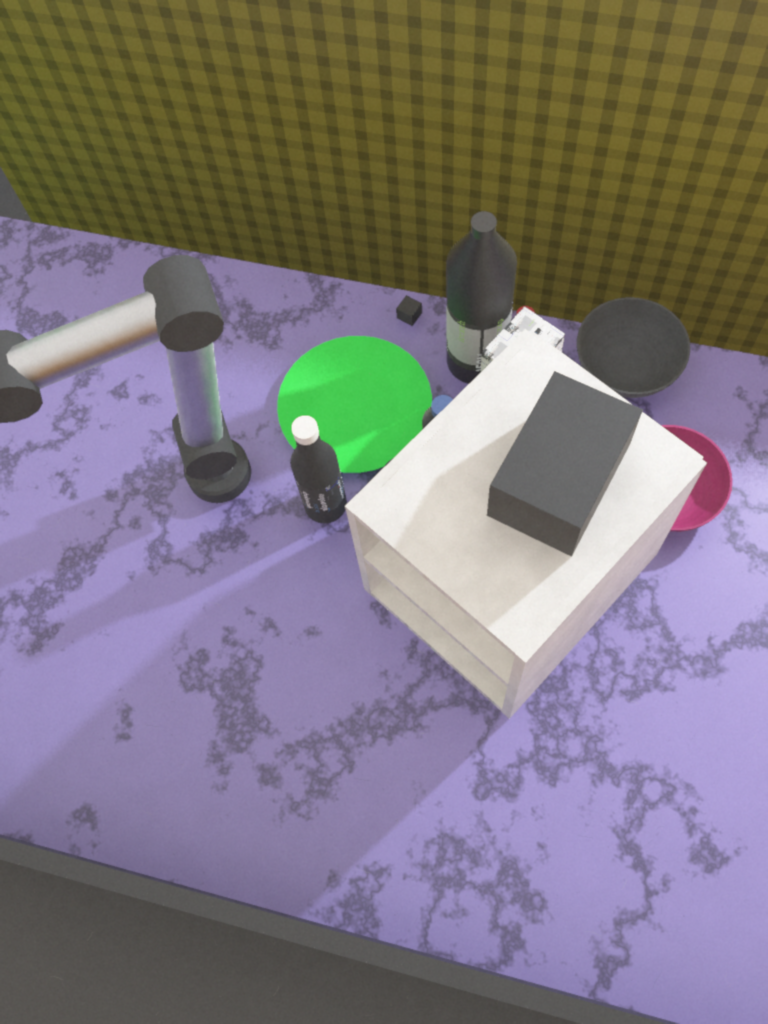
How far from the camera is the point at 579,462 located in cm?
103.2

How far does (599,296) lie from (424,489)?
3.138 feet

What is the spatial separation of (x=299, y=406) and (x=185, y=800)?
562 millimetres

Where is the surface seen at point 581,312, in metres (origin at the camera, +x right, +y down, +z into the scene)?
(0.380, -0.384, 1.981)

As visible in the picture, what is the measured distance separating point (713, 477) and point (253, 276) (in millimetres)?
744

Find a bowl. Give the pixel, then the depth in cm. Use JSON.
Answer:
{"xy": [633, 346], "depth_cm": 149.4}

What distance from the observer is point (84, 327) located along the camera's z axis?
1.078 m

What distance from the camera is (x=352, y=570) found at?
1.390 m

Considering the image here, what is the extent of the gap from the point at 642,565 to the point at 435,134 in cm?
78.4

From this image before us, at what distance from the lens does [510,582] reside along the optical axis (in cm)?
107.1

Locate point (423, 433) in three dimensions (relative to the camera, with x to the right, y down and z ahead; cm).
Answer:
(4.4, -8.7, 114.3)

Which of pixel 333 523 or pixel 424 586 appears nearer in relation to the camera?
pixel 424 586

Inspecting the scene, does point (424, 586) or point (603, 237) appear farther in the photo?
point (603, 237)

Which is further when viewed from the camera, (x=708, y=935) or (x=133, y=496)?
(x=133, y=496)

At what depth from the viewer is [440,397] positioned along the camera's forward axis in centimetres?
132.1

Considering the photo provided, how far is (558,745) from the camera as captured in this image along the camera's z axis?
4.218 feet

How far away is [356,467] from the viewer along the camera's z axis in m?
1.431

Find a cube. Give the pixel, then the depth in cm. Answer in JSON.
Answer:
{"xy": [409, 310], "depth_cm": 151.0}

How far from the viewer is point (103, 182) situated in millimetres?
1987
